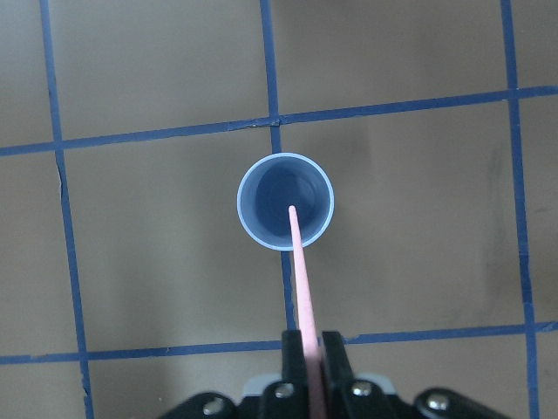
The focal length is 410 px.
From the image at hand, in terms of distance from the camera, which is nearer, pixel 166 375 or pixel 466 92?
pixel 466 92

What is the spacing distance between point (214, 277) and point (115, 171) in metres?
0.161

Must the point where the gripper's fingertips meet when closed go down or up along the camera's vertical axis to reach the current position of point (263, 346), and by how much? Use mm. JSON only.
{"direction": "down", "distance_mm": 90}

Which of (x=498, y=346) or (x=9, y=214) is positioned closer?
(x=498, y=346)

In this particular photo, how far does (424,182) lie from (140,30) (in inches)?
13.42

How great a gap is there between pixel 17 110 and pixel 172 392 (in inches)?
14.30

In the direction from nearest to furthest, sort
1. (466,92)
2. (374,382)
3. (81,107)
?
1. (374,382)
2. (466,92)
3. (81,107)

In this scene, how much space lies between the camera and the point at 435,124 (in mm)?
411

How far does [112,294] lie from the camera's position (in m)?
0.458

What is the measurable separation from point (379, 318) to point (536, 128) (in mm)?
248

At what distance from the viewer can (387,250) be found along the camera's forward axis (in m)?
0.423

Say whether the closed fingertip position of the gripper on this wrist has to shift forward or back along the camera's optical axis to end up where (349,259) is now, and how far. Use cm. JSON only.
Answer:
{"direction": "forward", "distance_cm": 26.8}

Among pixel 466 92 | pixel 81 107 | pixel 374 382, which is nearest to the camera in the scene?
pixel 374 382

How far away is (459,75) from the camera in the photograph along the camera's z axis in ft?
1.333

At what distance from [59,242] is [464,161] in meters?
0.449

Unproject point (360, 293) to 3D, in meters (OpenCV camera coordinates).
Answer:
(0.085, 0.088, 0.429)

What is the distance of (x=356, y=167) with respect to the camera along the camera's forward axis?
1.384 ft

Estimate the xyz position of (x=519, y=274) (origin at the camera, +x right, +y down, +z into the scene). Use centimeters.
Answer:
(24.4, 6.5, 41.1)

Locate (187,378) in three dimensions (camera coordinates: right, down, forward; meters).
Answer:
(-0.104, 0.188, 0.455)

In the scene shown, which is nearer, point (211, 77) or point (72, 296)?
point (211, 77)

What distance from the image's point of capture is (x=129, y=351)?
461 millimetres

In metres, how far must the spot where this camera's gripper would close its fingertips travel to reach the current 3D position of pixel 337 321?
0.284

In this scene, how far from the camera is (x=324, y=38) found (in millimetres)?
417

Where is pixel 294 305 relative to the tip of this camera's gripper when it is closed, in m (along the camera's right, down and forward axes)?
(0.003, 0.045, 0.277)

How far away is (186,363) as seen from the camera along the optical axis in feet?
1.491

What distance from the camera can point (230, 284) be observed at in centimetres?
44.4

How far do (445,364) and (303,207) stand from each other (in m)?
0.222
